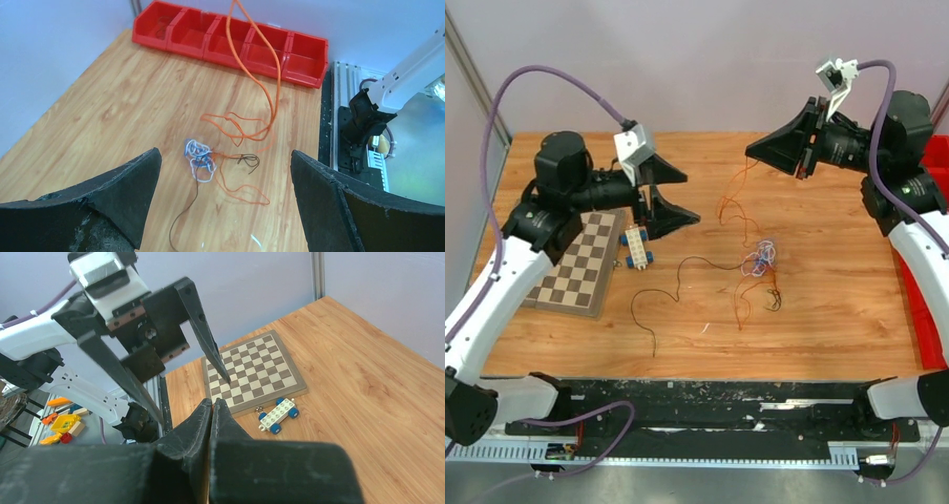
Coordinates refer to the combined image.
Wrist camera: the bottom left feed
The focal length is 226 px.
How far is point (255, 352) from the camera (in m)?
0.764
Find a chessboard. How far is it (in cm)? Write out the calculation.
Position in the image: (252, 370)
Endpoints: (205, 393), (291, 359)
Apparent size = √((291 - 205)² + (393 - 359)²) = 92 px
Actual size ≈ 28.6 cm
Distance = focal length · actual size / apparent size = 226 · 28.6 / 92 = 70.3 cm
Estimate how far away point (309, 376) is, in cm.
65.7
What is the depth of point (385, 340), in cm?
64.3
